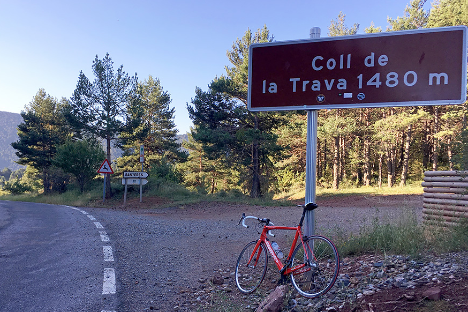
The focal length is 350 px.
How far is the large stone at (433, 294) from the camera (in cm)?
275.8
